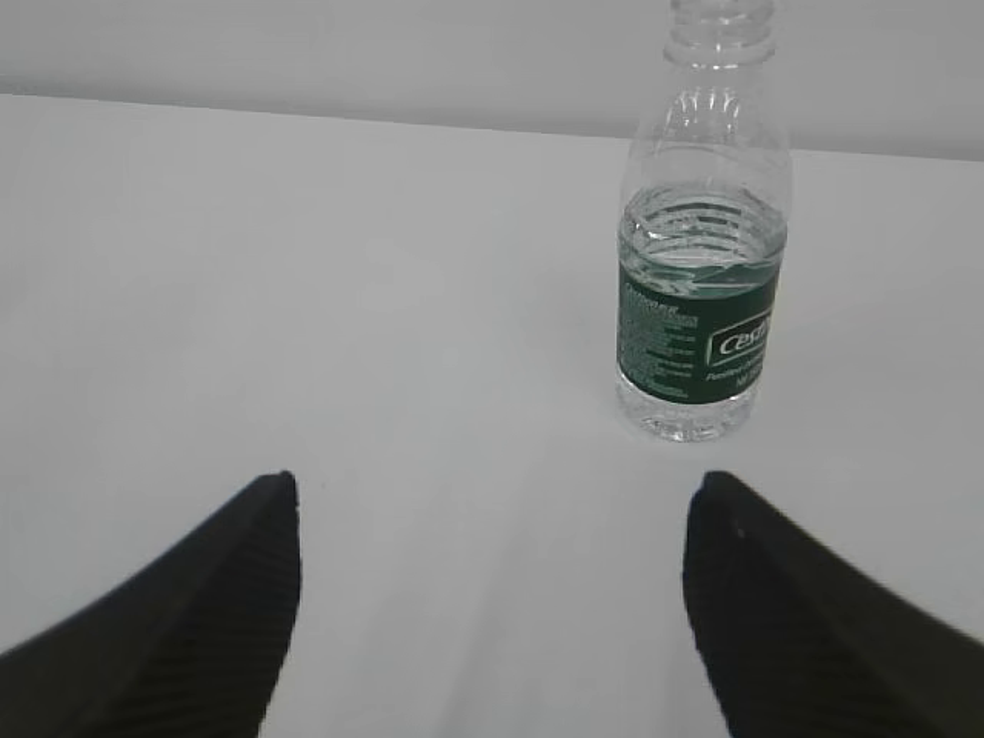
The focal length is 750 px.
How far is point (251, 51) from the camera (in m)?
0.579
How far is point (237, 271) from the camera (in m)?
0.437
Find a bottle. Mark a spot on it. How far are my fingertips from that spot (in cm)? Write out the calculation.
Where the fingertips would meet: pixel (487, 499), depth ≈ 12.1 cm
Bottle: pixel (709, 172), depth ≈ 24.5 cm
Ahead = object depth - fingertip depth = 24.5 - 12.1 = 12.4 cm
Right of the fingertips ≈ 7.0 cm
Down from the fingertips ≈ -8.0 cm
Distance = sqrt(ahead^2 + right^2 + down^2) = sqrt(12.4^2 + 7.0^2 + (-8.0)^2) = 16.3 cm
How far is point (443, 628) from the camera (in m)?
0.266
